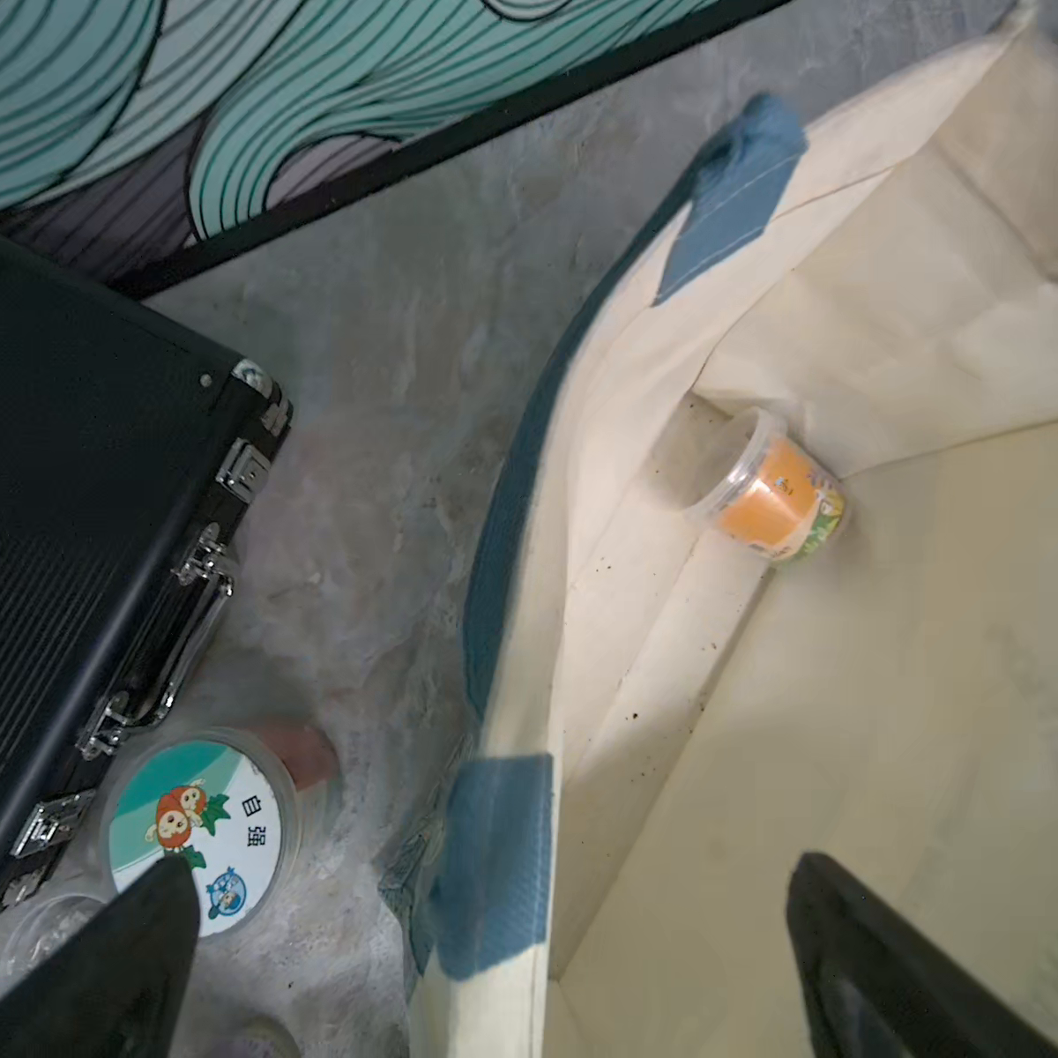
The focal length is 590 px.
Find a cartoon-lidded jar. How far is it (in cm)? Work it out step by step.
Position in the image: (216, 802)
Edge pixels: (135, 770), (298, 852)
Apparent span = √((298 - 135)² + (852 - 770)²) = 182 px
Physical span ≈ 7.8 cm
Depth = focal length · physical span / apparent span = 590 · 7.8 / 182 = 25.3 cm
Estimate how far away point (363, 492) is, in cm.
36.8
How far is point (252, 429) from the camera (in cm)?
32.7
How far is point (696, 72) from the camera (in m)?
0.421
